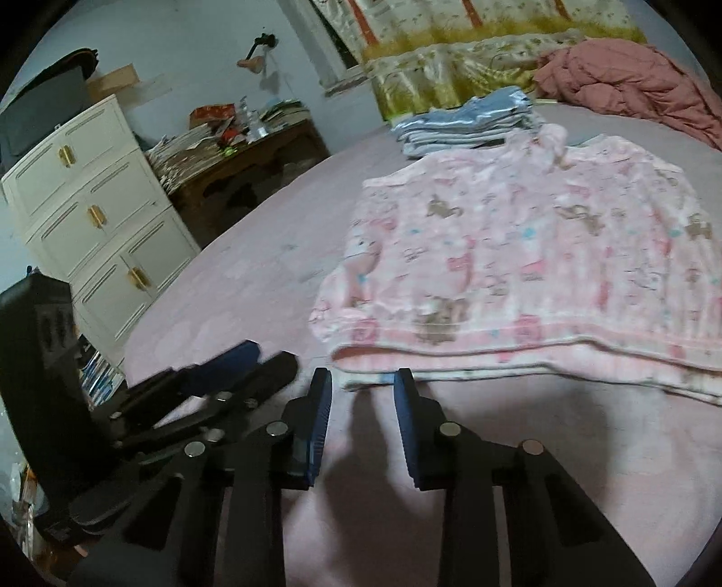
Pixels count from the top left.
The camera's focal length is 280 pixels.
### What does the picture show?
A black robotic gripper is in front of a pink patterned piece of clothing on a bed in a cluttered bedroom.

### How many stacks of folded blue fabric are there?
One stack

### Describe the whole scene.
A black gripper reaches over a bed toward a pale pink patterned garment laid on the sheet. Behind it are a stack of folded blue fabric and a bunched-up reddish-pink cover, with a yellowish curtain at the back. To the left stand a white cabinet with gold-coloured handles and a dark table piled with clutter.

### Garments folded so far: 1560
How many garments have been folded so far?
So far, 1560 garments have been folded.

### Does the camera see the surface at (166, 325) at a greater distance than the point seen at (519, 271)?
Yes

